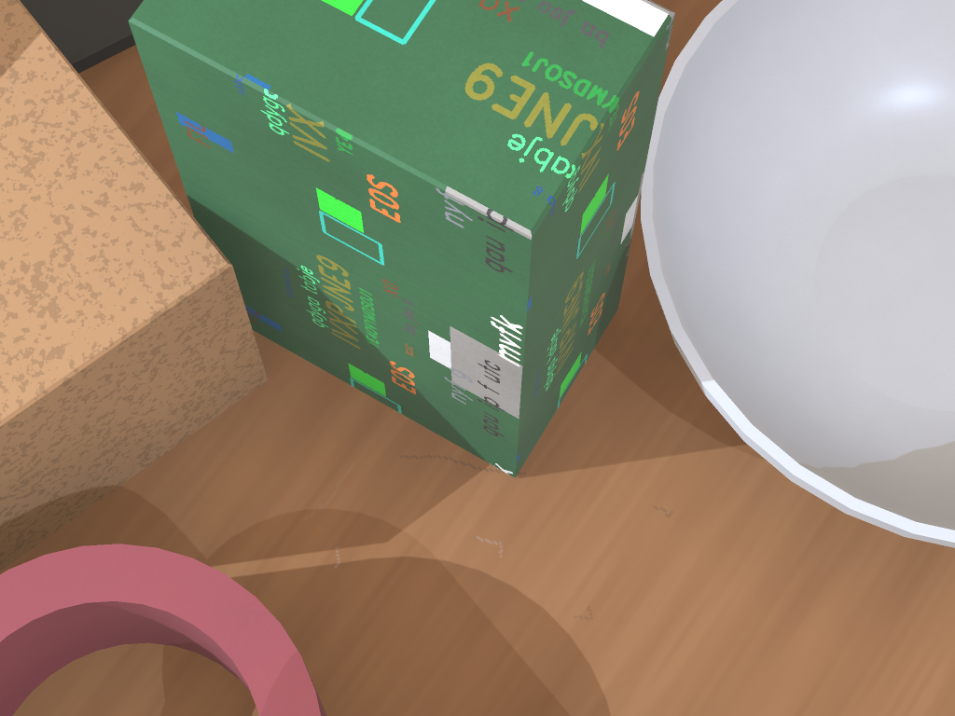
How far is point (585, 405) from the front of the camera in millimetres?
507

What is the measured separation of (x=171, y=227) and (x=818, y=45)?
193mm

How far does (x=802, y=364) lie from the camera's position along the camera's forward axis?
505mm

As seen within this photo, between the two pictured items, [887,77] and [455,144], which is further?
[887,77]

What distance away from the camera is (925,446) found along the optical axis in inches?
19.56

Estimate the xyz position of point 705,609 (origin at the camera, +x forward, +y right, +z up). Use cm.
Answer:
(48.7, 6.0, -6.6)

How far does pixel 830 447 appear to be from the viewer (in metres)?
0.487

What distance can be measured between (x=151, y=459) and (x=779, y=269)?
0.592 feet

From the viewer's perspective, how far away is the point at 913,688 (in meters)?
0.480

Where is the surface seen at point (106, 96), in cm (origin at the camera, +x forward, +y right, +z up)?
(54.1, -10.8, 7.7)

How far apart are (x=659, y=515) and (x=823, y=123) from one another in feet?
0.402

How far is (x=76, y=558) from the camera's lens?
1.452 feet

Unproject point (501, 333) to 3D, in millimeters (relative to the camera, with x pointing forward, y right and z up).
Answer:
(407, 5, 5)

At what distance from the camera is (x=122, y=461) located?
1.594 ft

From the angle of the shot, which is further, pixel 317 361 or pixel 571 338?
pixel 317 361

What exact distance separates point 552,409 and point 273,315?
0.259ft

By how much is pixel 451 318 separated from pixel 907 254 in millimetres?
165

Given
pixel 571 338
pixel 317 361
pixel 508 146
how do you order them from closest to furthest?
1. pixel 508 146
2. pixel 571 338
3. pixel 317 361

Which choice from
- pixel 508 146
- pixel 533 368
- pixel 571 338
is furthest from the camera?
pixel 571 338

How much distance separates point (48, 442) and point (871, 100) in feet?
0.817

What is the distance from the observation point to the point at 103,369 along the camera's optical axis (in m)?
0.433

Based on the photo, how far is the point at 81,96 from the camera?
0.449 meters
